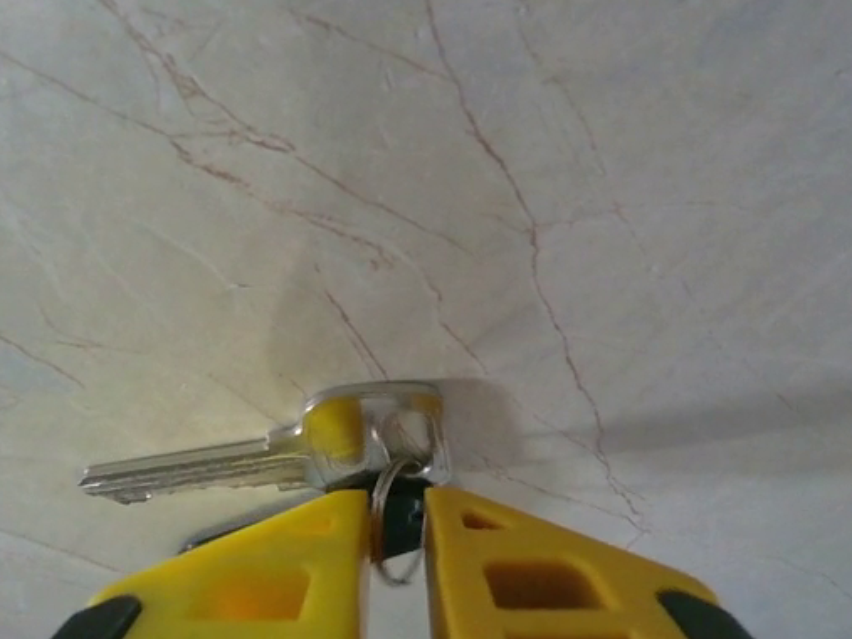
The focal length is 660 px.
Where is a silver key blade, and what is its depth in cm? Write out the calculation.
Location: (271, 459)
Edges: (81, 480), (308, 459)
Span in pixels = sqrt((308 - 81)^2 + (480 - 459)^2) = 228 px
Real span: about 3.3 cm
Distance = focal length * real span / span in pixels = 660 * 3.3 / 228 = 9.6 cm
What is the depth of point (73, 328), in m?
0.076
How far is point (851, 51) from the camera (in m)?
0.062
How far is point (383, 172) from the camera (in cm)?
6.6
